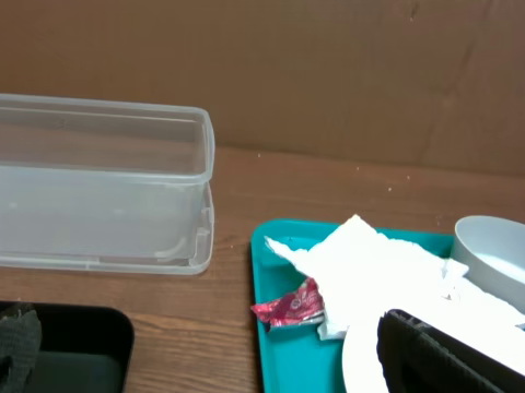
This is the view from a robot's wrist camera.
In the gripper's forward direction, the gap from the tips to the white bowl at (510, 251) measures 24.5cm.
The fingertips lie closer to one of the teal tray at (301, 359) and the white napkin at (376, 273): the teal tray.
Compared with the fingertips, the white bowl sits off to the side by 32.2cm right.
